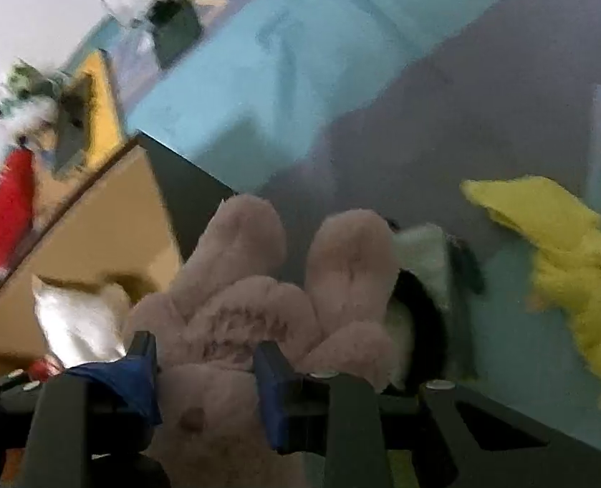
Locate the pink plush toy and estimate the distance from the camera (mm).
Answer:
(244, 317), 174 mm

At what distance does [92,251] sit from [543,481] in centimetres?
43.5

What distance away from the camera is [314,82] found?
43.2cm

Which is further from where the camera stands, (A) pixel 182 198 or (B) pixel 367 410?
(A) pixel 182 198

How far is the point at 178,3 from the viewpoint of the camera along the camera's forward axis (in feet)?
2.015

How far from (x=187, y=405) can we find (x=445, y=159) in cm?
25.8

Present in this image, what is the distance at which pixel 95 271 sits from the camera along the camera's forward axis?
18.06 inches

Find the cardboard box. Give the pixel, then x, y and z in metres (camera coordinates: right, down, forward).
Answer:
(93, 246), at (-0.179, 0.003, 0.440)

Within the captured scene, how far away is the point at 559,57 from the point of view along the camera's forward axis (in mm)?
309

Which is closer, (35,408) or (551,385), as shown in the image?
(35,408)

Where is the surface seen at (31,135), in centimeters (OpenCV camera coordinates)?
(-39.1, -16.0, 70.1)

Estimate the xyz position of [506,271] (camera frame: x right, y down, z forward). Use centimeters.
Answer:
(12.0, 1.6, 29.2)

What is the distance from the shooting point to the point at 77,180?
0.598 meters

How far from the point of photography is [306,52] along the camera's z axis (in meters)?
0.451

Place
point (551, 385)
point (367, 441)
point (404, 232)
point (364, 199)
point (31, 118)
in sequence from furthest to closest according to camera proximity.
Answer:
point (31, 118)
point (364, 199)
point (404, 232)
point (551, 385)
point (367, 441)

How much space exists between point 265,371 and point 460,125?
0.885 feet

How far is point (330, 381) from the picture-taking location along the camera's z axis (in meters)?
0.104

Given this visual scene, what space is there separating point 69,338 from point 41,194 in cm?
33.7

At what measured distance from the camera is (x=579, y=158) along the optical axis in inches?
11.21
